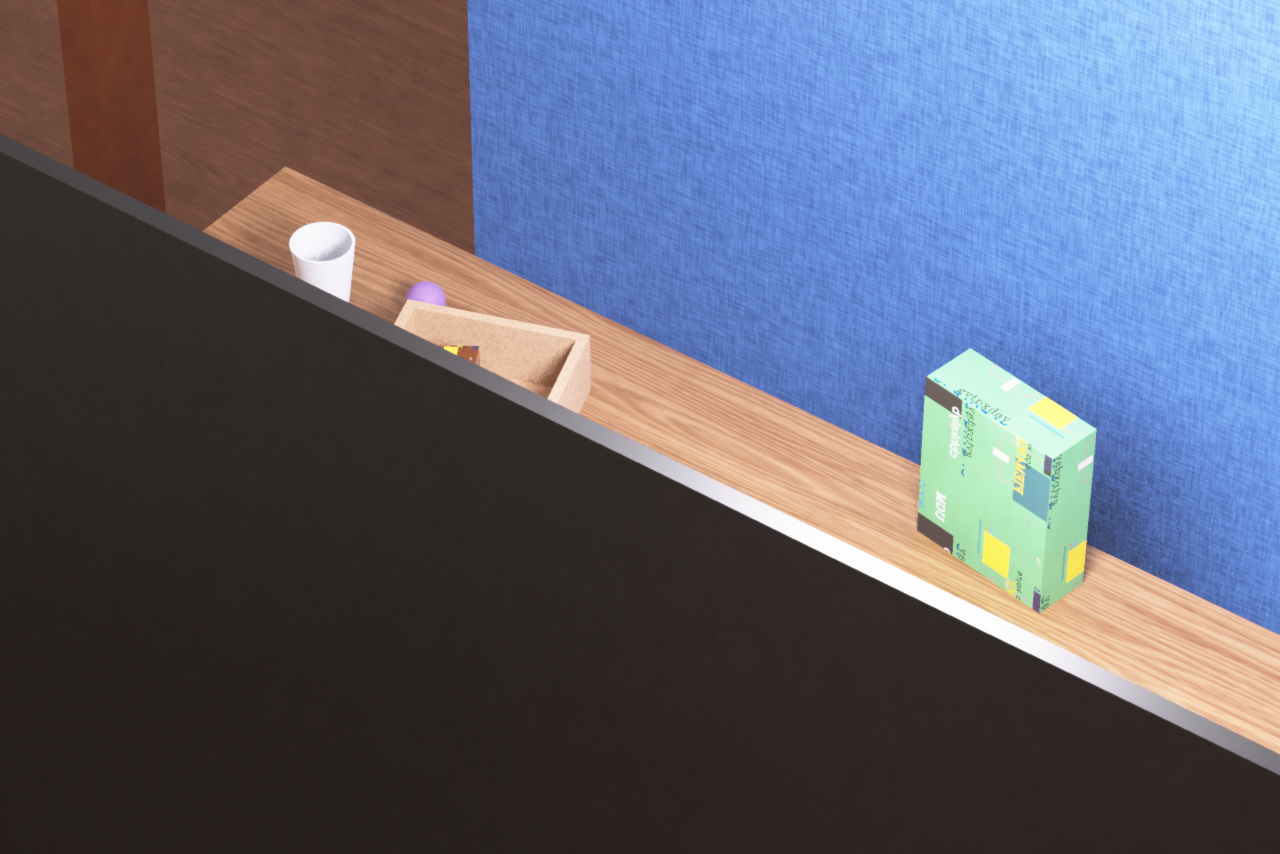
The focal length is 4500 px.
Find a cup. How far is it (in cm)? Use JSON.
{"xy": [324, 257], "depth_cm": 480.7}
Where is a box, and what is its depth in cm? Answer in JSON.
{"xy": [1005, 479], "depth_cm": 439.4}
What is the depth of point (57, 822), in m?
4.674
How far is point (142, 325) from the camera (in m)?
4.083
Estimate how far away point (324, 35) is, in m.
6.733
